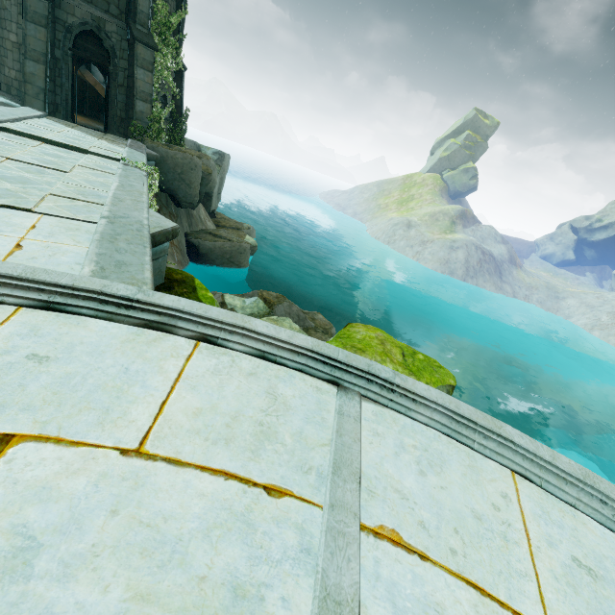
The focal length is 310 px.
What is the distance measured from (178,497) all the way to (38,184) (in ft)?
21.3

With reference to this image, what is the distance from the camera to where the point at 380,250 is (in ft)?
142

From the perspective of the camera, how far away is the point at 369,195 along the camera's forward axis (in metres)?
64.2

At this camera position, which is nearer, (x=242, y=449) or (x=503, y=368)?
(x=242, y=449)

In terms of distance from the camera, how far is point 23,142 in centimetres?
784

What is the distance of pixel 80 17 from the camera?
11.8 m

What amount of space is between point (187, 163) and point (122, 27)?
5375 mm

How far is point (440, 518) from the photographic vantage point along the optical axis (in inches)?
85.7

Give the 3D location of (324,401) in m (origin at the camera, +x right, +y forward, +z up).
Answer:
(0.16, 2.86, -0.87)

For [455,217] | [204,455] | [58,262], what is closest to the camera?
[204,455]

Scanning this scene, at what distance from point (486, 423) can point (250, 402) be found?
235 centimetres

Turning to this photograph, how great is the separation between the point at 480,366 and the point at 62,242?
1309 inches

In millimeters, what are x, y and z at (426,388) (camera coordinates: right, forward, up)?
(1263, 3271, -864)

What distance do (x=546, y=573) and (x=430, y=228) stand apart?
154 feet

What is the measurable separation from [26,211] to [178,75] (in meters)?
15.9

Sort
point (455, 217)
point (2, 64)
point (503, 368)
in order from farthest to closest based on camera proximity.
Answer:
point (455, 217) → point (503, 368) → point (2, 64)

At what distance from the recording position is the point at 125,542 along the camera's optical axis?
1498mm

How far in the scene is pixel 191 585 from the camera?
1.44 m

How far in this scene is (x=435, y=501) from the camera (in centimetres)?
229

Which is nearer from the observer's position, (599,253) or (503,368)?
(503,368)

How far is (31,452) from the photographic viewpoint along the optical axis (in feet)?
5.60

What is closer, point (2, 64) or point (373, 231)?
point (2, 64)

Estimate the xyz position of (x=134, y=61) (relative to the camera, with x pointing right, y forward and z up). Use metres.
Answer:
(-7.25, 12.86, 10.31)
